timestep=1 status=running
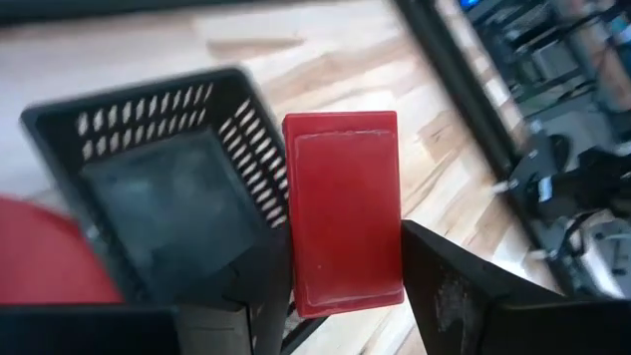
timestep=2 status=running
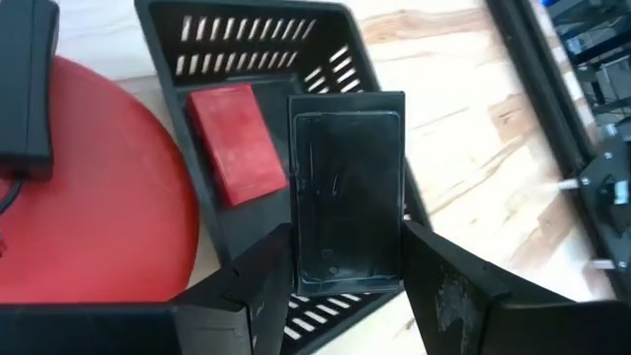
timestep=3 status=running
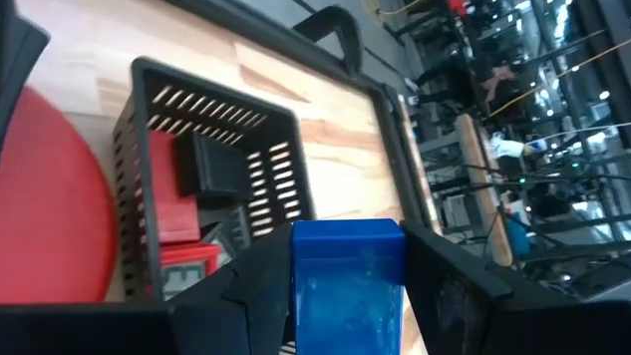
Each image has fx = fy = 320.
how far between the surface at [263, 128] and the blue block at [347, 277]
Roughly 157mm.

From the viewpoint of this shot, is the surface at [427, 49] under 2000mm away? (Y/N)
N.

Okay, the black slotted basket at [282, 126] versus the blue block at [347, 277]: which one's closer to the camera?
The blue block, by the look of it.

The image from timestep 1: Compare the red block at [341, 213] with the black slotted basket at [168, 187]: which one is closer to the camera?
The red block is nearer the lens.

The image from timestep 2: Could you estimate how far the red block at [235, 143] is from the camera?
Its depth is about 166mm.

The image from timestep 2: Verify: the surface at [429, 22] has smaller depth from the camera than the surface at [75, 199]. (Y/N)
N.

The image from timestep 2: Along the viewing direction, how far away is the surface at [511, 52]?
That's 406mm.

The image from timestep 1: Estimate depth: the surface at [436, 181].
That's 368mm.

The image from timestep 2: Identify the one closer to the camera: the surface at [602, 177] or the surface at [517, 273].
Looks like the surface at [517, 273].

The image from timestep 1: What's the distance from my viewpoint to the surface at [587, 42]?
The surface at [587, 42] sits about 1313mm away.

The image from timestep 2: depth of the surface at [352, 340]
Depth: 197mm.

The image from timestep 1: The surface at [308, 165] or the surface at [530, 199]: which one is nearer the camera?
Closer: the surface at [308, 165]

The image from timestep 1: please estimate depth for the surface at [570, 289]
Looks like 443mm.

